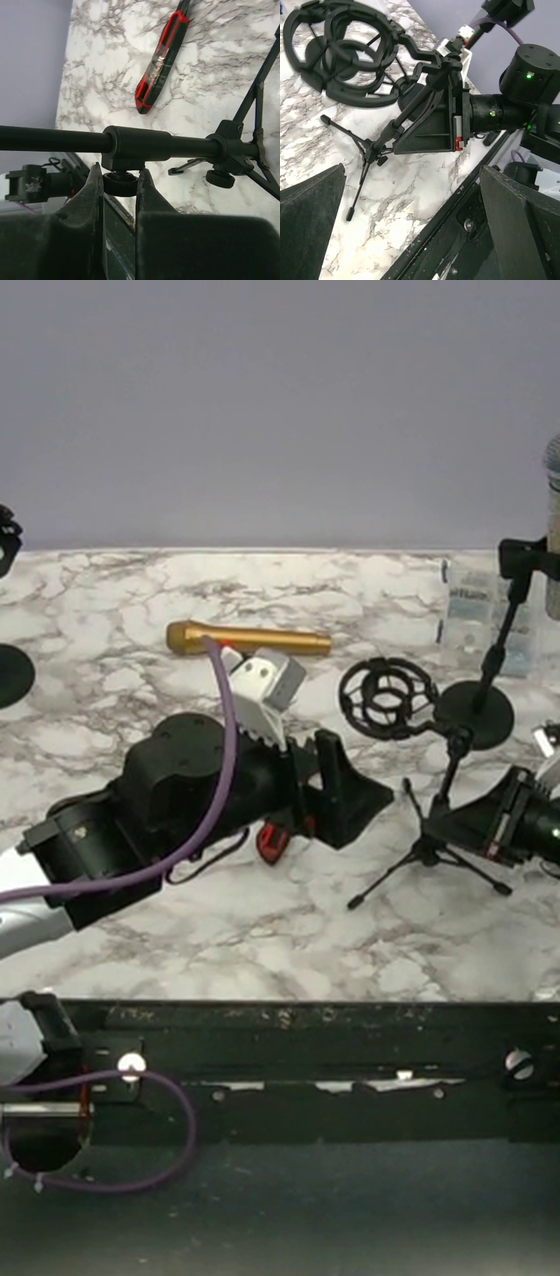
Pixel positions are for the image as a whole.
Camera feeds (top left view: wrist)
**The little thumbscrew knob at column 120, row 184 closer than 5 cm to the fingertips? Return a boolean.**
True

